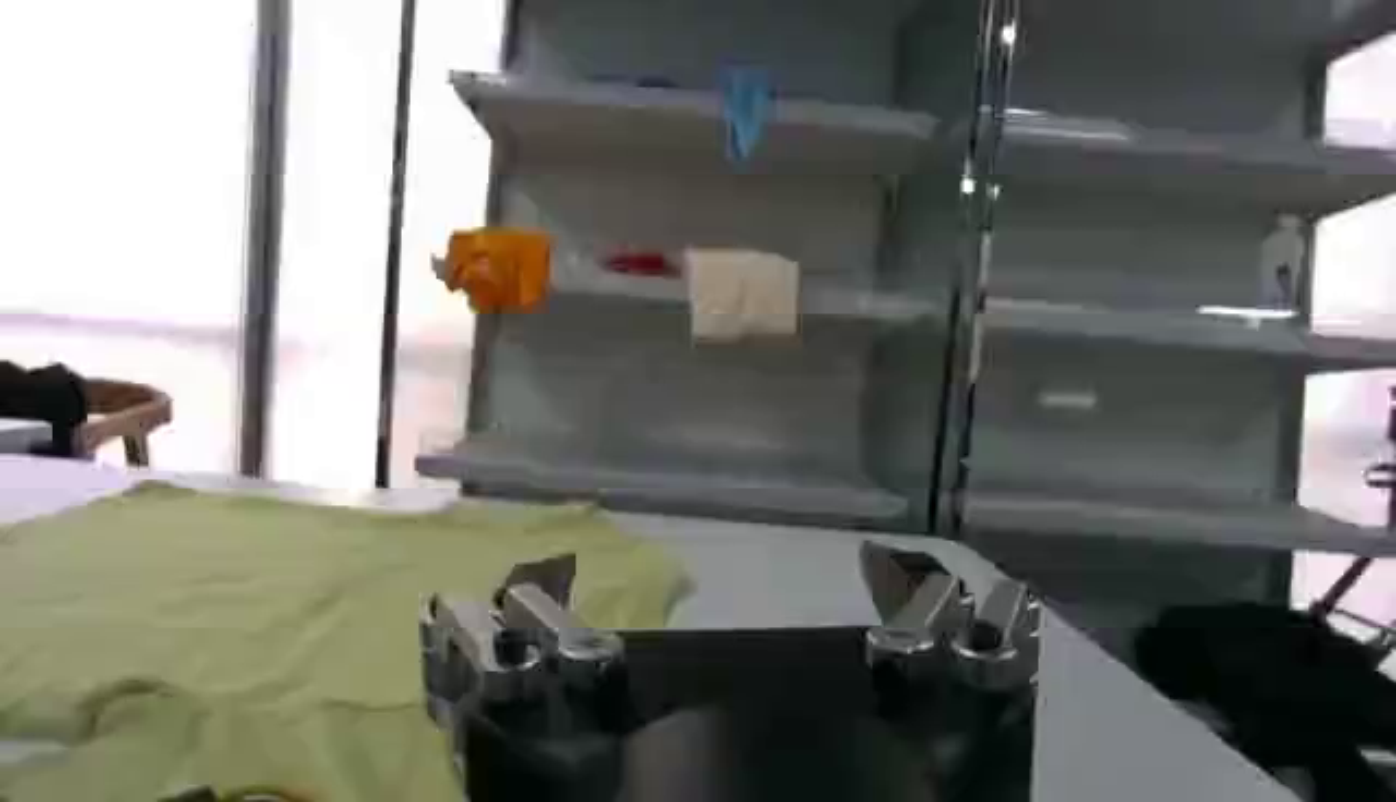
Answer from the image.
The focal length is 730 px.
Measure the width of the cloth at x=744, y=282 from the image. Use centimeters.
19.1cm
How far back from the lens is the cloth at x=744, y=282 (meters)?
1.292m
